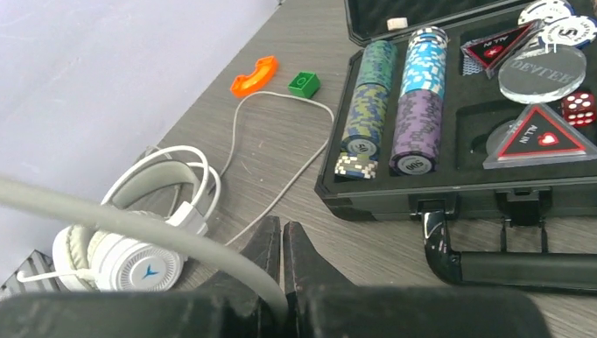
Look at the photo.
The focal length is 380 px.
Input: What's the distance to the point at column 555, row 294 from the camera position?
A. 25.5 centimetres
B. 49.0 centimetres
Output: A
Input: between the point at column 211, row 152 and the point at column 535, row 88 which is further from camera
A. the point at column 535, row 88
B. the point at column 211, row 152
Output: B
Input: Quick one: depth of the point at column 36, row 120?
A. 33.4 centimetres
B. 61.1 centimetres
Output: B
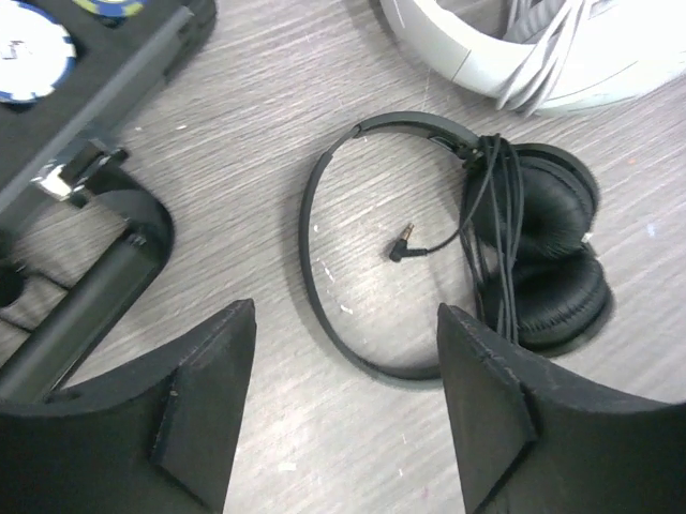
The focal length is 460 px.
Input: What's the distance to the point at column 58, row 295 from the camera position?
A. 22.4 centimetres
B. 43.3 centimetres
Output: A
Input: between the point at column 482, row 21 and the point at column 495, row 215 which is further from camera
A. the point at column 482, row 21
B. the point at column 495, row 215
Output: A
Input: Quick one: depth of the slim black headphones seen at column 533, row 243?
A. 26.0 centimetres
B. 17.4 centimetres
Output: A
